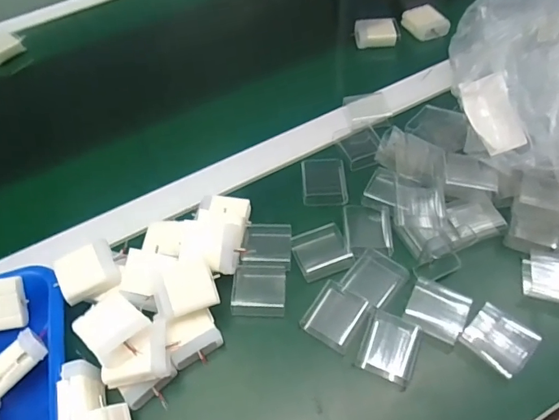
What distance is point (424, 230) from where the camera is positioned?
407mm

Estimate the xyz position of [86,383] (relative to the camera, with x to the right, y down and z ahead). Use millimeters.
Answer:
(-137, 123, 310)

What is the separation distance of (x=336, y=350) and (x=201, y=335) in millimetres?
106

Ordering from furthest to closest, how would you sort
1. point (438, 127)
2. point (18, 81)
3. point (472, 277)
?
point (18, 81) → point (438, 127) → point (472, 277)

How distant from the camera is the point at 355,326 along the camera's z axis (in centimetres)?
35.7

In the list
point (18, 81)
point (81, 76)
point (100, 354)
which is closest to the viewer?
point (100, 354)

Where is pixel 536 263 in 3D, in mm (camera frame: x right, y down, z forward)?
(218, 46, 393)

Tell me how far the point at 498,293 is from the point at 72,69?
2.160 ft

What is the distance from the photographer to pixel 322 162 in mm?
451

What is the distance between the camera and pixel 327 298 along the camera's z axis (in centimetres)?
37.4

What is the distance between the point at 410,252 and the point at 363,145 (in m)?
0.14

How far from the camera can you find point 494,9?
1.482ft

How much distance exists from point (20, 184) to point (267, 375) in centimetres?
51.7

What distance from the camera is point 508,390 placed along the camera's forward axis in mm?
340

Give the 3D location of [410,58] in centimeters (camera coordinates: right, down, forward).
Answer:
(17.2, -20.1, 60.2)

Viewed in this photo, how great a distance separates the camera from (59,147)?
0.70 metres

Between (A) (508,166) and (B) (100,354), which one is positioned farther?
(A) (508,166)

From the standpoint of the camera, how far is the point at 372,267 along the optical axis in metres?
0.39

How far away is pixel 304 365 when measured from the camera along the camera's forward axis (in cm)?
34.8

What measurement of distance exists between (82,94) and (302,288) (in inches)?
20.93

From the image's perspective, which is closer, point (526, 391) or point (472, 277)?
point (526, 391)

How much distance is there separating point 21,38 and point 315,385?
613 millimetres

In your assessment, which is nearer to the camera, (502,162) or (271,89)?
(502,162)
